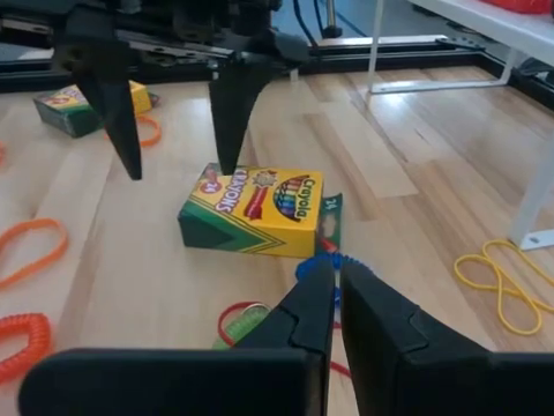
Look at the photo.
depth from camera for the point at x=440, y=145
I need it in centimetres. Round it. 39
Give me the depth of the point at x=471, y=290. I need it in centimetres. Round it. 24
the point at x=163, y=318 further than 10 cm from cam Yes.
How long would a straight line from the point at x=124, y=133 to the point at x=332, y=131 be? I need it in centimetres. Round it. 25
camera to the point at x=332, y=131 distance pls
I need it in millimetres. 416
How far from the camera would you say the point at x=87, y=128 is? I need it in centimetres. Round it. 42
